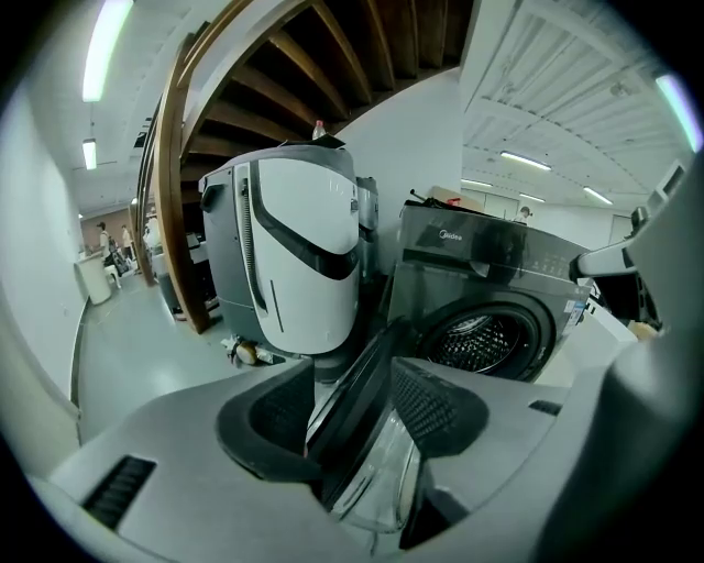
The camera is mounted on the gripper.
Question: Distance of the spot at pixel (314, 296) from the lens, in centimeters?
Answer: 62.1 centimeters

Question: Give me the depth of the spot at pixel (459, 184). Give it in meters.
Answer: 1.493 meters

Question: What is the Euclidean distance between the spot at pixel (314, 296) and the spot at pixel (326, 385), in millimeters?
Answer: 550 millimeters

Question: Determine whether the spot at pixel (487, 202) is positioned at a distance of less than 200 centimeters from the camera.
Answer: Nope

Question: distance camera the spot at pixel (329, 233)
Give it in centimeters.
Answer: 57.4 centimeters

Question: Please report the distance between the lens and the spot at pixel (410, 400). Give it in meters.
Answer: 0.076 meters

